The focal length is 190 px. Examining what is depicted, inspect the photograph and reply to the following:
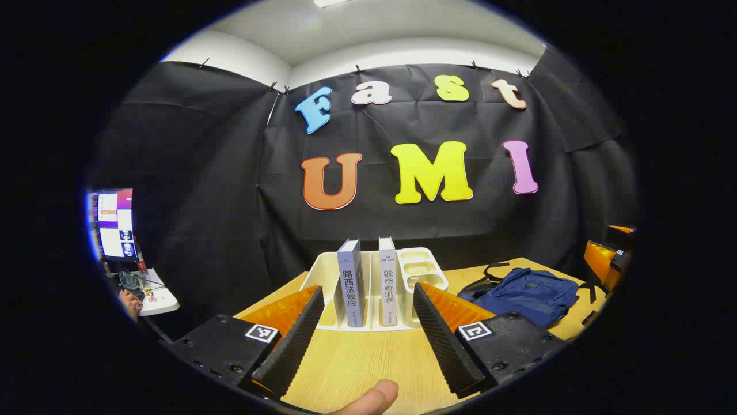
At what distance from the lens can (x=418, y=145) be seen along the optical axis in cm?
73.7

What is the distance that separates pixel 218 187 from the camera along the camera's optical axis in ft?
2.017

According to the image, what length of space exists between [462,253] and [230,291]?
43.03 inches

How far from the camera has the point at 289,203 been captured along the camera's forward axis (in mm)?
815

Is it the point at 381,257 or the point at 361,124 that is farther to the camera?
the point at 361,124

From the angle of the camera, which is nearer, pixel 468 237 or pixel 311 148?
pixel 468 237

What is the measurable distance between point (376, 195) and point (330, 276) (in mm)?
425

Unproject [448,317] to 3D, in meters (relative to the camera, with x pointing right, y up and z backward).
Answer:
(0.049, -0.075, -0.086)

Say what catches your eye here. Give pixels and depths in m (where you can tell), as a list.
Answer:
- blue-grey book (350, 282): 0.353 m
- monitor (111, 225)
- white bookshelf (323, 276): 0.528 m
- pale grey book (387, 282): 0.362 m
- blue schoolbag (530, 293)

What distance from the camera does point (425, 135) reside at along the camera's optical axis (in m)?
0.729

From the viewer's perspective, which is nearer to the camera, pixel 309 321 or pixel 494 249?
pixel 309 321

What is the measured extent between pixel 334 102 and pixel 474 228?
3.263 ft

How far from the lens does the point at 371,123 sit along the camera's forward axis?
31.14 inches

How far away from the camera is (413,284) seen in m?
0.389

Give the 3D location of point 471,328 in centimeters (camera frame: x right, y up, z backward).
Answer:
(5.3, -6.8, -6.3)

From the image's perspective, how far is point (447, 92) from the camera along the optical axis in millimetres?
688

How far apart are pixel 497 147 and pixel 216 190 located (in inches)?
51.07

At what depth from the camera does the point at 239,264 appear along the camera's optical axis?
0.680 meters
